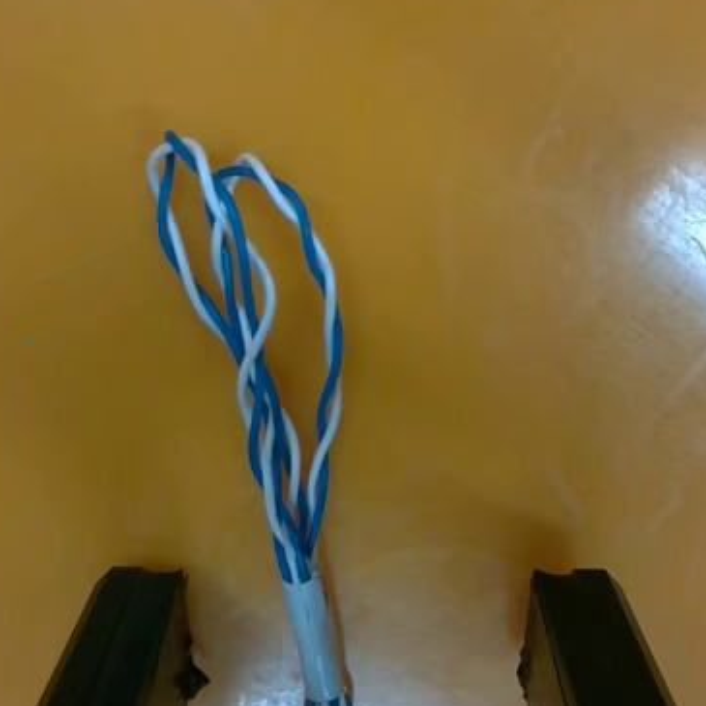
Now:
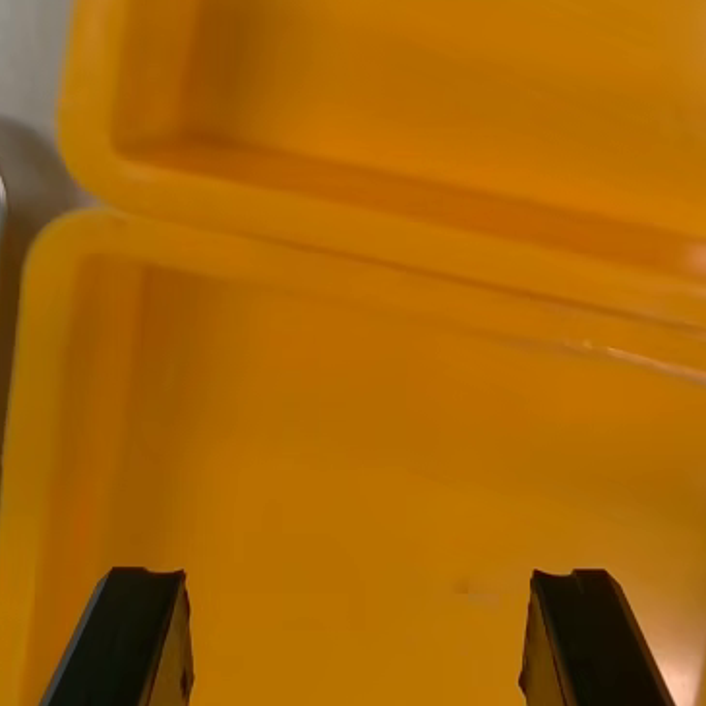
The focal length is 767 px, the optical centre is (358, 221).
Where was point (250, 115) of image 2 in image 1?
out of view
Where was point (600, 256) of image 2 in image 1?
out of view
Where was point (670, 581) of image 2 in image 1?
out of view
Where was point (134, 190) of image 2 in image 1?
out of view
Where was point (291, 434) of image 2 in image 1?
out of view
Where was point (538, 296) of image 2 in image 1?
out of view
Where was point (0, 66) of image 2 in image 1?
out of view
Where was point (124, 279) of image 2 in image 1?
out of view
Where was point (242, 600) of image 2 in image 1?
out of view
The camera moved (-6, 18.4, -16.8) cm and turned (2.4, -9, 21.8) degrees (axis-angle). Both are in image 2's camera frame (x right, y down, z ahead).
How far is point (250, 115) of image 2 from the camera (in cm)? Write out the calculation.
In image 1: out of view, so can't triangulate
Depth ≈ 29.3 cm
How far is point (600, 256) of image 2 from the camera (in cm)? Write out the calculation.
In image 1: out of view, so can't triangulate
Depth ≈ 24.3 cm
